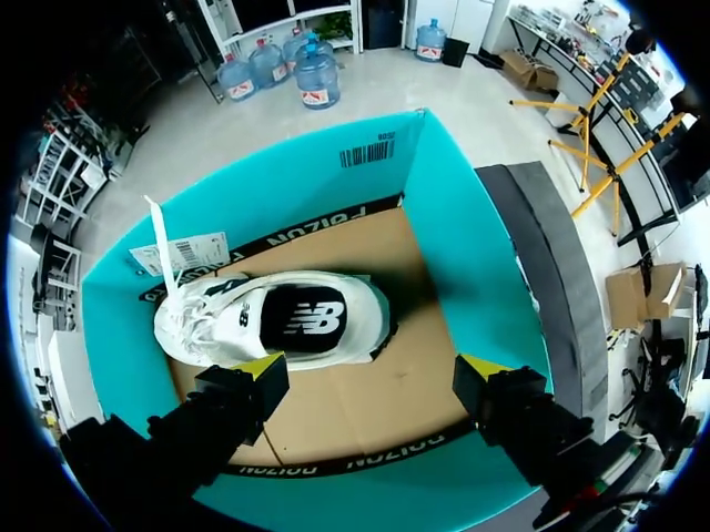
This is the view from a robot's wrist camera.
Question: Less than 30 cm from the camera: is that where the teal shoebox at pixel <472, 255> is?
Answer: yes

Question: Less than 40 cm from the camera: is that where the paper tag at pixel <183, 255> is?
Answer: yes

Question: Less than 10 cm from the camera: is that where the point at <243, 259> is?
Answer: no

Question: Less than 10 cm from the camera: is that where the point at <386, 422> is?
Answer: no

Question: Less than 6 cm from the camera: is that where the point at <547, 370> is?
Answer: no

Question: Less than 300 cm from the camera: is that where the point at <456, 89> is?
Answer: yes

